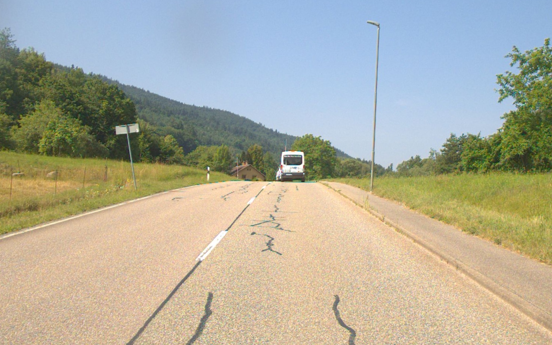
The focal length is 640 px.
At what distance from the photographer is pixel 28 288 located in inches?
297

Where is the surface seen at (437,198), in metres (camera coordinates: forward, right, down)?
(19.42, 4.92, 0.75)

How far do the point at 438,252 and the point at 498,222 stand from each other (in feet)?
9.53

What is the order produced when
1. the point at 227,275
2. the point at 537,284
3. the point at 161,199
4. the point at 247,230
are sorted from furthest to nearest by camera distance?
the point at 161,199 > the point at 247,230 > the point at 227,275 > the point at 537,284

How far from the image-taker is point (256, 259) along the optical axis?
9846 millimetres

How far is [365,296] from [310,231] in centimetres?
652

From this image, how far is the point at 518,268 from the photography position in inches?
346

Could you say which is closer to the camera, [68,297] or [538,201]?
[68,297]

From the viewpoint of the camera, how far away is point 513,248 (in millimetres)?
10961

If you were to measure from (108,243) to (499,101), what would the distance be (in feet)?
71.1

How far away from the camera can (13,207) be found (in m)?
18.6

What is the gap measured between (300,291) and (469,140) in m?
50.3

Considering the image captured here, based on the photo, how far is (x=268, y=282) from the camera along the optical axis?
808cm

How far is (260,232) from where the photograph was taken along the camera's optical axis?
43.7 ft

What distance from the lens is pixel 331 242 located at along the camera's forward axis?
11.9 metres

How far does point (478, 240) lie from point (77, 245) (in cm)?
721

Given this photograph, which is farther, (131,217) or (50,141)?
(50,141)

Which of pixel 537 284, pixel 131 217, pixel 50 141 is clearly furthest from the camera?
pixel 50 141

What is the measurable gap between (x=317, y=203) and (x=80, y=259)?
44.5 feet

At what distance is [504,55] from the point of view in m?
27.1

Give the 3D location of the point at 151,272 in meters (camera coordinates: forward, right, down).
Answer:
(8.58, -1.62, 1.25)

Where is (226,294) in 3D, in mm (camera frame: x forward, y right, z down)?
(7321, -552, 1301)
